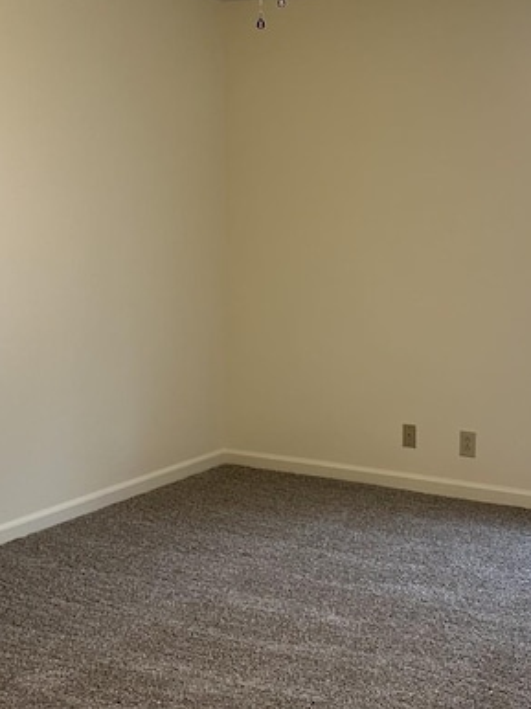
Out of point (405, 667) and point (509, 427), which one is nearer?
point (405, 667)

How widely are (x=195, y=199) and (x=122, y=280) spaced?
676 mm

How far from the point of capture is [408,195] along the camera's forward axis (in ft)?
17.0

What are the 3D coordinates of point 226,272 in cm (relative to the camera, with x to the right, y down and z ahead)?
(-20, -42, 578)

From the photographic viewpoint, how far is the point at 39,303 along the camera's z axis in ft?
15.3

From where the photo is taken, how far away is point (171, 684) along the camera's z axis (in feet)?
10.7

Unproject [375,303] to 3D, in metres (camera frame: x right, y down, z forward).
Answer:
(0.53, -0.24, 5.34)

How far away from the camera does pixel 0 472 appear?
14.9 feet

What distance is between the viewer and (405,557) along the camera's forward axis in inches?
172

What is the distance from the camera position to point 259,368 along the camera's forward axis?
574cm

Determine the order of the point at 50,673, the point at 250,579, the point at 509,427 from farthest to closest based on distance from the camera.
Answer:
the point at 509,427, the point at 250,579, the point at 50,673

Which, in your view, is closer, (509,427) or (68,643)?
(68,643)

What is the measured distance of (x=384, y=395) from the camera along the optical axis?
5.37 m

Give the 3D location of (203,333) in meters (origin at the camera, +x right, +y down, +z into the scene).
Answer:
(-0.31, -0.11, 5.66)

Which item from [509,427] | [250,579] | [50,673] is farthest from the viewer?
[509,427]

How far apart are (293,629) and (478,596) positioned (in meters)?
0.72

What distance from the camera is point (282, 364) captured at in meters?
5.67

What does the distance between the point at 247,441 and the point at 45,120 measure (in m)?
2.03

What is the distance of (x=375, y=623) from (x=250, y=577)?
2.01 feet

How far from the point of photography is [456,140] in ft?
16.5

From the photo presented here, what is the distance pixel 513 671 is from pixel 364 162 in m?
2.69

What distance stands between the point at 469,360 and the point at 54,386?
1.86 m
